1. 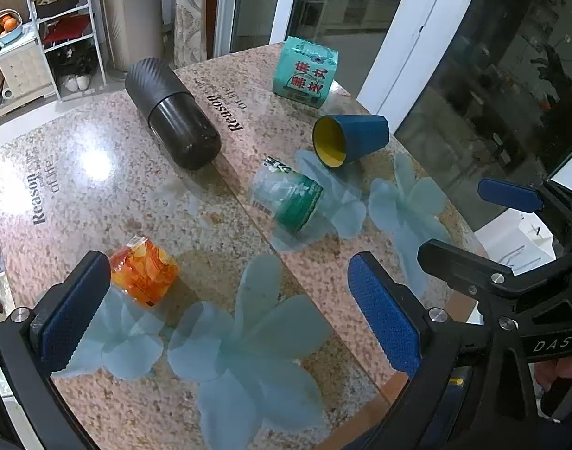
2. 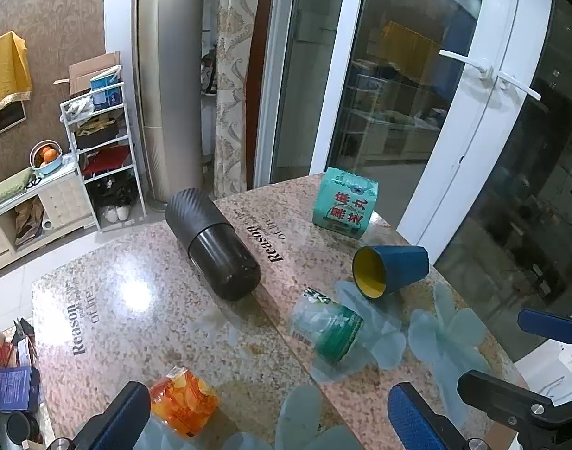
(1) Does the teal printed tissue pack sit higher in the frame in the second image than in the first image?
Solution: no
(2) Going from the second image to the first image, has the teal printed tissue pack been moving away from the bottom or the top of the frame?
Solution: the bottom
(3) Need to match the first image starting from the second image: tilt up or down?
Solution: down
